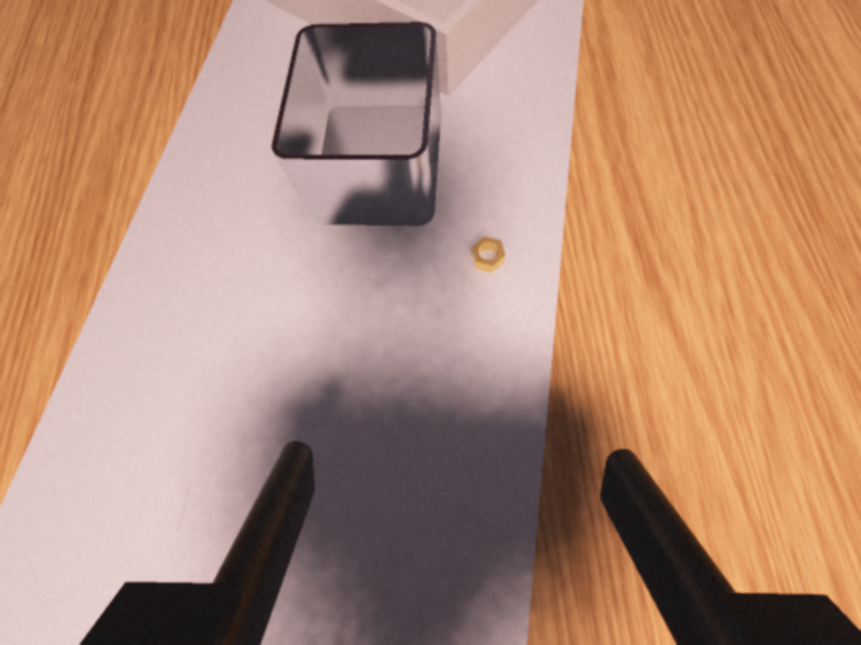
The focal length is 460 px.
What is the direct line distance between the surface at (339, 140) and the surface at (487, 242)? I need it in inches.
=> About 3.7 in
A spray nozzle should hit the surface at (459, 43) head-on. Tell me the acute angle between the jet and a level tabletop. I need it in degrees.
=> About 0°
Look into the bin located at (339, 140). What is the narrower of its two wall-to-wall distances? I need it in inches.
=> About 2.2 in
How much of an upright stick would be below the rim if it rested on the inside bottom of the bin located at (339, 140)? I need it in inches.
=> About 1.6 in
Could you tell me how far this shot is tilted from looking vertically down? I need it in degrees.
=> About 21°
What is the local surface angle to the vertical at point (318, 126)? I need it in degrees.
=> About 1°
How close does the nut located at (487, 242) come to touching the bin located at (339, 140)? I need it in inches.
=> About 1.0 in
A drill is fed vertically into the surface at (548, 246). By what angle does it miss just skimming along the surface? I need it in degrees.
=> About 90°
